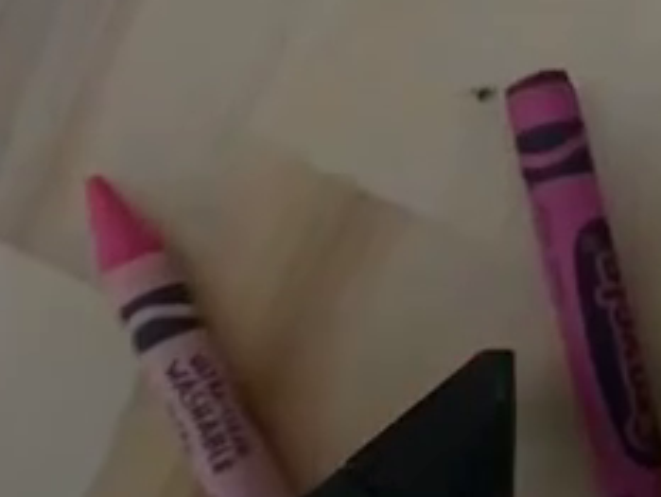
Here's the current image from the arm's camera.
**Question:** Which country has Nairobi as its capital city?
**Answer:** Nairobi is the capital city of Kenya.

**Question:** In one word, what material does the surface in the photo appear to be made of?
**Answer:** Wood

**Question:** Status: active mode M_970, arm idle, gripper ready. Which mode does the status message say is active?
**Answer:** The active mode is M_970.

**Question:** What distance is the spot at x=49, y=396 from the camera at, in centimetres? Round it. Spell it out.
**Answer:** thirteen centimetres

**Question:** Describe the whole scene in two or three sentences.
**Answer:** Two pinkish crayons lie on a pale wooden surface, one with a pointed tip visible at the left and the other showing a flat end at the right. A dark, angular shape, probably part of the gripper, pokes up from the bottom edge between them. The picture is dim and slightly blurry.

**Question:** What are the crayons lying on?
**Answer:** A pale wooden surface

